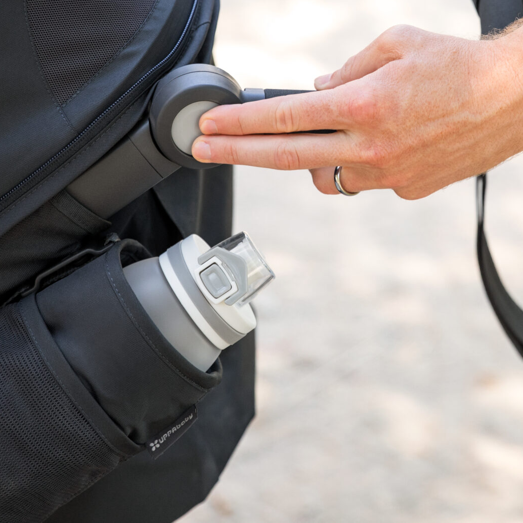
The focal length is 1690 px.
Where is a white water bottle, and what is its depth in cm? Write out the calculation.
Pixel: (201, 294)
Edges: (149, 316), (268, 266)
Size in pixels = √((268 - 149)² + (316 - 266)²) = 129 px
Actual size ≈ 7.6 cm
Distance from the camera = focal length × actual size / size in pixels = 1690 × 7.6 / 129 = 99.6 cm
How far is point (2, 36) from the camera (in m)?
0.969
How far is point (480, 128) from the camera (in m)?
0.993
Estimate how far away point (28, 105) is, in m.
0.980
